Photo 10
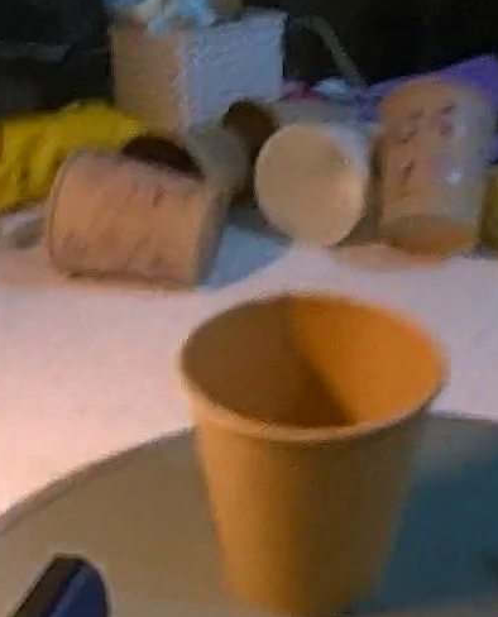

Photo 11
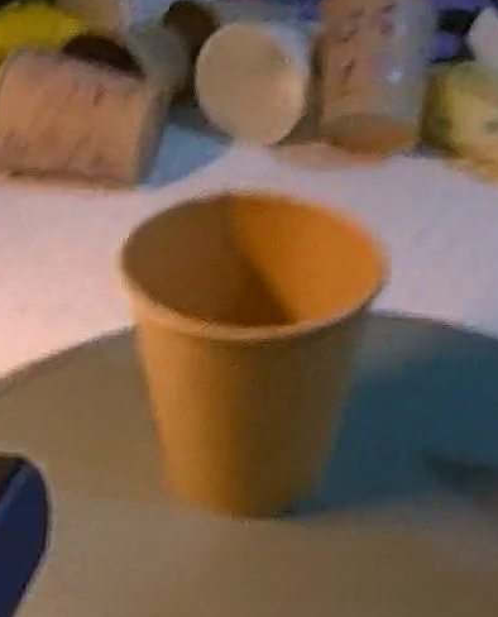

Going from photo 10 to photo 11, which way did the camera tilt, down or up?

down

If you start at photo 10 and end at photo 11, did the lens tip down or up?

down

